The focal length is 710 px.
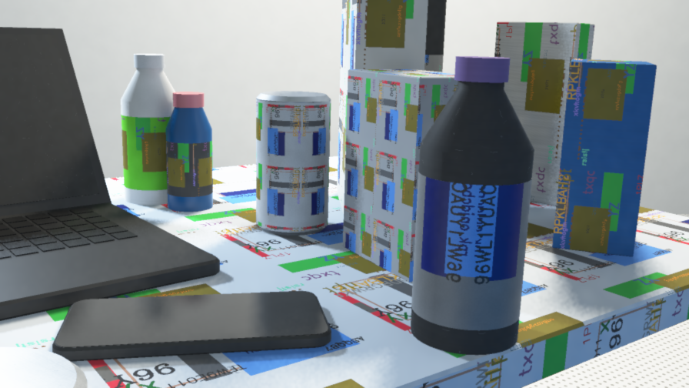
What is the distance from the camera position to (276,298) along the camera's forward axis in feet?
1.504

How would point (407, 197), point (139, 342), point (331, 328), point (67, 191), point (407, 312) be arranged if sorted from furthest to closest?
point (67, 191) → point (407, 197) → point (407, 312) → point (331, 328) → point (139, 342)

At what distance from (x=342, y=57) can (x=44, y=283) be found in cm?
39.7

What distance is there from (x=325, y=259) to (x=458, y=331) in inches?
7.23

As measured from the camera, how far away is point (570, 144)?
0.594 metres

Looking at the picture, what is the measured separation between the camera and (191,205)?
700 mm

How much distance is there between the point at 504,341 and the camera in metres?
0.409

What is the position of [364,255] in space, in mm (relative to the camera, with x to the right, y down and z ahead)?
(16, 49, 570)

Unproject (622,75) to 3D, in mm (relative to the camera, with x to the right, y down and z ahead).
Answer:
(223, -95, 571)

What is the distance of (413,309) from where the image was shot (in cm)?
42.7

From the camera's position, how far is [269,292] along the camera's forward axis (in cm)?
46.8

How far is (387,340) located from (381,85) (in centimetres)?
19.8

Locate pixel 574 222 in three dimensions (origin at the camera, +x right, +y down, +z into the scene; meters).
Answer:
(0.196, 0.024, 0.606)

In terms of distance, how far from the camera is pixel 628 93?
1.879ft

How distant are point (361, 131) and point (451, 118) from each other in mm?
173

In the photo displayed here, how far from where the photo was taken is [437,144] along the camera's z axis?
392mm

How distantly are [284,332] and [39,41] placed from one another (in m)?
0.466

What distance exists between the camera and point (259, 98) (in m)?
0.618

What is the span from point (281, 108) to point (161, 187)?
0.191 metres

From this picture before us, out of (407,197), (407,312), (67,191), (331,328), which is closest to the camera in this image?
(331,328)

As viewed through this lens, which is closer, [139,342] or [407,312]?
[139,342]

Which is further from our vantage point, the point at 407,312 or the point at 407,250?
the point at 407,250

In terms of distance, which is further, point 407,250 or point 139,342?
point 407,250
